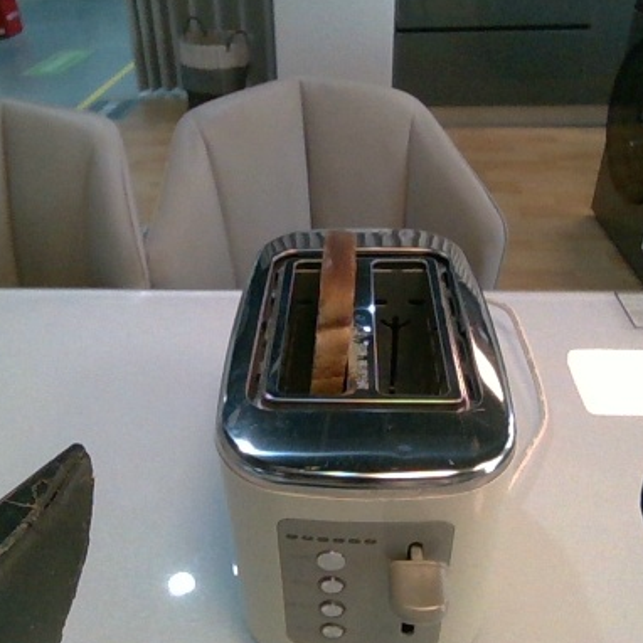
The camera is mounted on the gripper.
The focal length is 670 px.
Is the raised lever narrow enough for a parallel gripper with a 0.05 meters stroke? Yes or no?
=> Yes
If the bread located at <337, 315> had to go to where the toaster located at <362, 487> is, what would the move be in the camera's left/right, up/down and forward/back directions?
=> Right: 0.009 meters, down: 0.079 meters, back: 0.061 meters
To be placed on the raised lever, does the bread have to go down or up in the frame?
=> Down
